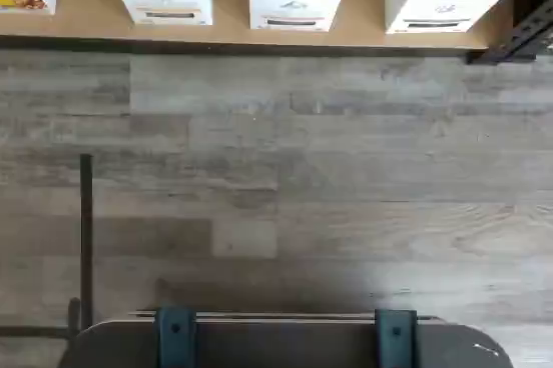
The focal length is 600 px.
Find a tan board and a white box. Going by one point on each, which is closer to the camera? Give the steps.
Tan board: pixel (90, 11), depth ≈ 92.9 cm
White box: pixel (420, 6), depth ≈ 80.6 cm
Compare the depths: 80.6 < 92.9
Closer: white box
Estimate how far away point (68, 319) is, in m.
0.997
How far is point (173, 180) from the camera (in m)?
0.994
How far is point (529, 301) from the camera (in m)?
0.973
